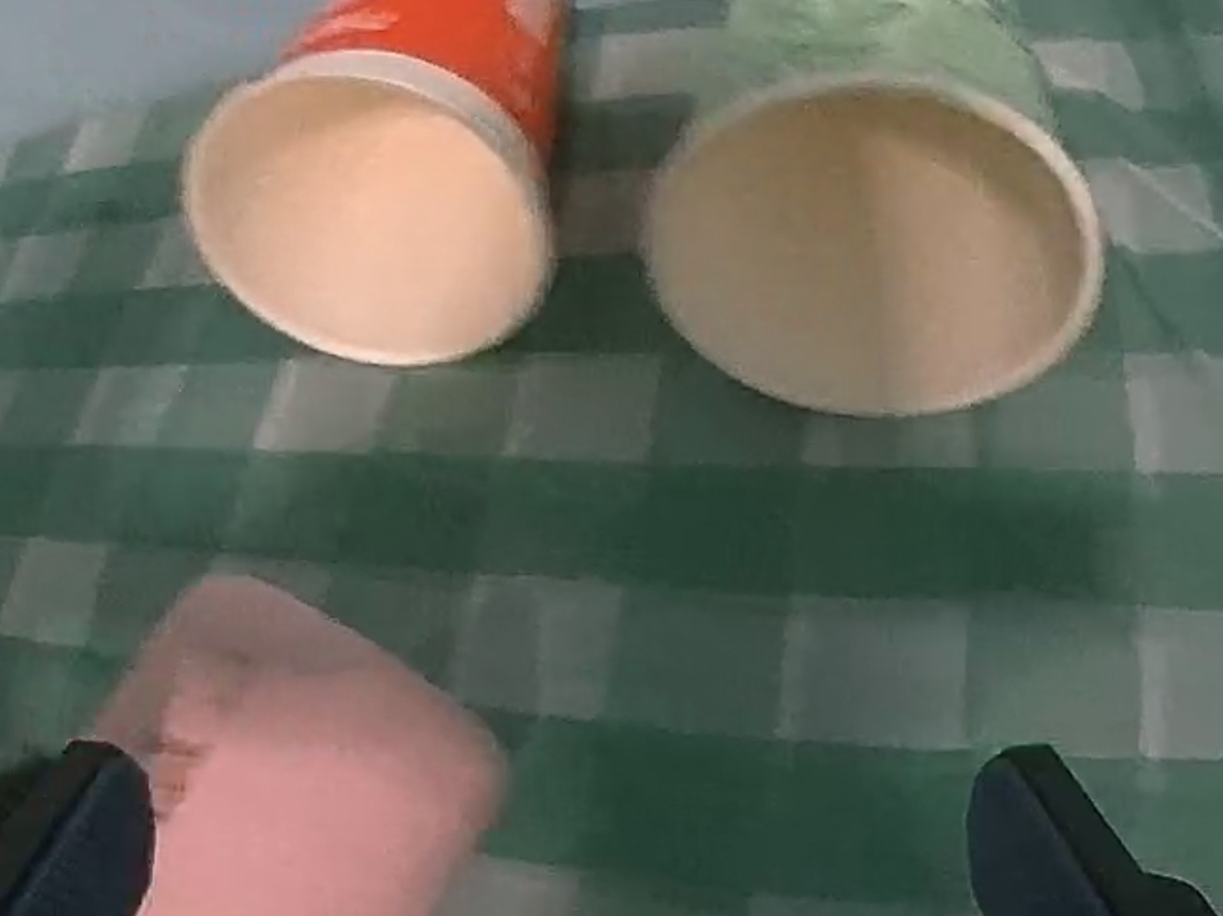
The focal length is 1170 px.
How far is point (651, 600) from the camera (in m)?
0.23
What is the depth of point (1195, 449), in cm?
21.1
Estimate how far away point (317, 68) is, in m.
0.23
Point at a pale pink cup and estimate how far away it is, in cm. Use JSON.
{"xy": [321, 792], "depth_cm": 17.0}
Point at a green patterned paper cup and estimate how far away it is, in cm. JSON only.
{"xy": [865, 230], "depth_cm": 25.3}
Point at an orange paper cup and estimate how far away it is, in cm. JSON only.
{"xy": [362, 196], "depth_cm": 30.3}
